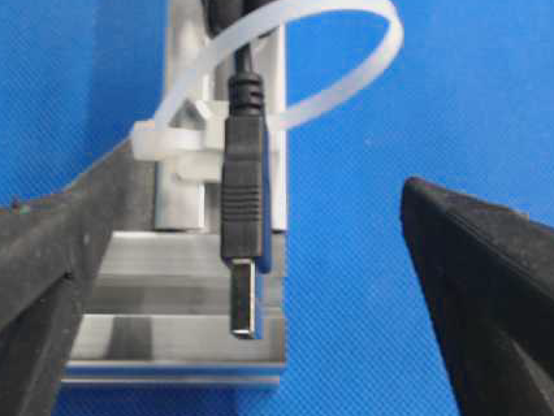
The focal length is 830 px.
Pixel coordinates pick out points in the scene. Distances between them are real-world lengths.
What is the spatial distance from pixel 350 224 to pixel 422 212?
3.21 inches

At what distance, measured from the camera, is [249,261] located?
0.528 ft

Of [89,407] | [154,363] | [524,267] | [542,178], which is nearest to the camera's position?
[524,267]

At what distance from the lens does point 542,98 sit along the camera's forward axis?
0.24 metres

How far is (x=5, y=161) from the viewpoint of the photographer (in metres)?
0.21

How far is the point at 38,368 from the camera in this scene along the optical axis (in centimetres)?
11.4

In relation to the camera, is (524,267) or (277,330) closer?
(524,267)

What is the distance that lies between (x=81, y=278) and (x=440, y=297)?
0.187 feet

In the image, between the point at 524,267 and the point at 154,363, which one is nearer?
the point at 524,267

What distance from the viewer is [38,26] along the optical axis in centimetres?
23.0

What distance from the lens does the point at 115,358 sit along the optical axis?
16.9 centimetres

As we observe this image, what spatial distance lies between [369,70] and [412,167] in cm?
6.5

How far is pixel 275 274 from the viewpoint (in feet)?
0.59

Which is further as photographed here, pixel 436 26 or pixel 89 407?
pixel 436 26

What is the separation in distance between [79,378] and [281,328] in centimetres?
4.6

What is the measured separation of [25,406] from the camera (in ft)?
0.36

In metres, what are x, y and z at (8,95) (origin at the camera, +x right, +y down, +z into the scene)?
(-0.073, -0.030, 0.221)

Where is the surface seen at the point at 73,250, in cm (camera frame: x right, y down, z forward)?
(-3.1, 0.6, 12.6)

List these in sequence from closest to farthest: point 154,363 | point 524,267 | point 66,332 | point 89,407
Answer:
point 524,267, point 66,332, point 154,363, point 89,407

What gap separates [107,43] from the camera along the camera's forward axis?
230mm

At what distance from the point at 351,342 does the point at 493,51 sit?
0.10 meters

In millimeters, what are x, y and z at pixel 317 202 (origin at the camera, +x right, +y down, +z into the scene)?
(11, -2, 219)

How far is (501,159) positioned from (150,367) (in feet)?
0.37
